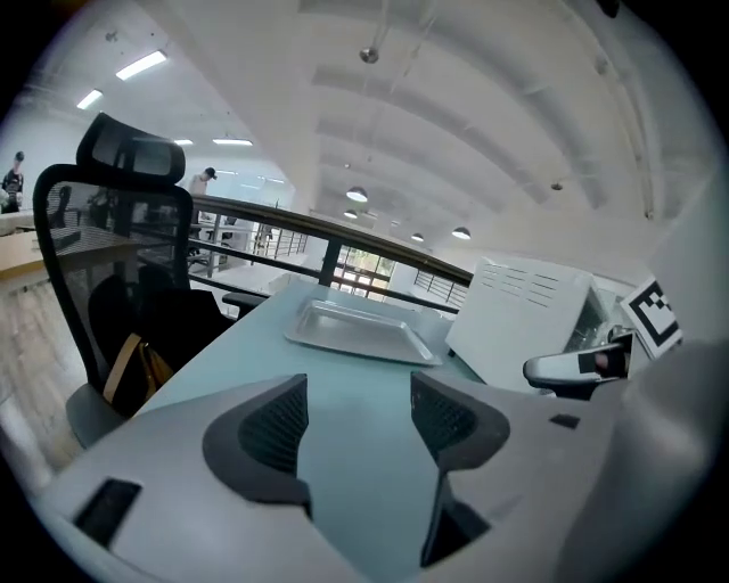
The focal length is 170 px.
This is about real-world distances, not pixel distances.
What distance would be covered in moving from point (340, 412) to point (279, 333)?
18.4 centimetres

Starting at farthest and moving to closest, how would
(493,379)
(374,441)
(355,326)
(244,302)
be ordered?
(244,302) → (355,326) → (493,379) → (374,441)

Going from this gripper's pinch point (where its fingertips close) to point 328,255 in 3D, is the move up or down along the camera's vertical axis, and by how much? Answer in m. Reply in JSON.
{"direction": "up", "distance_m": 0.215}

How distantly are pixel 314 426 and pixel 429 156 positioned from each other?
4511mm

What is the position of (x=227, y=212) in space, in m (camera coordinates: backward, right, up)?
(-0.614, -0.605, 0.356)

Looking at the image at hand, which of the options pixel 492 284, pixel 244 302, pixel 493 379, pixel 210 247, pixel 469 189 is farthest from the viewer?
pixel 469 189

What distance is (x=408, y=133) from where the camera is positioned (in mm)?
2656

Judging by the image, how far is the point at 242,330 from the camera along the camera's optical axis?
10.16 inches

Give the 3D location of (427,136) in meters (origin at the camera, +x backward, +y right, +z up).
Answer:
(-2.560, 1.269, 3.045)

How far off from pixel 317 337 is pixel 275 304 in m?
0.160

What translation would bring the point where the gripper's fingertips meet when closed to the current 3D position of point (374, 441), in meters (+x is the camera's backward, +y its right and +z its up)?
(-0.043, 0.005, -0.109)

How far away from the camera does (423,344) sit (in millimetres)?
402

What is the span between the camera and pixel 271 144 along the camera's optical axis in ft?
7.285

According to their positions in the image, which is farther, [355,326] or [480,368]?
[355,326]

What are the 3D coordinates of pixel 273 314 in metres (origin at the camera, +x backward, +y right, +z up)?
(-0.349, -0.192, -0.050)

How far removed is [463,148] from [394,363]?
417.2 cm

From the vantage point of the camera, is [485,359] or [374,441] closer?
[374,441]

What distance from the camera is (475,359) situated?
0.318 meters

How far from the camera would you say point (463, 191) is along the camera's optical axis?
3.688 meters

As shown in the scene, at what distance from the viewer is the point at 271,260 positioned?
73.3 cm

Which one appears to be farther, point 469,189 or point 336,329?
point 469,189

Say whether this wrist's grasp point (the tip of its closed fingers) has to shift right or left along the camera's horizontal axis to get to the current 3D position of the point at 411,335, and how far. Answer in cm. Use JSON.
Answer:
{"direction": "right", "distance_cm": 12.5}

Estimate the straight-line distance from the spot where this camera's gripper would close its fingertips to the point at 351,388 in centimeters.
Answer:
14.2

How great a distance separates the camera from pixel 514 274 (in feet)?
0.903

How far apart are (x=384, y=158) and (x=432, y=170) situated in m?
1.160

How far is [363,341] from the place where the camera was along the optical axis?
36.6 cm

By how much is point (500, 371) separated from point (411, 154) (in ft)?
14.424
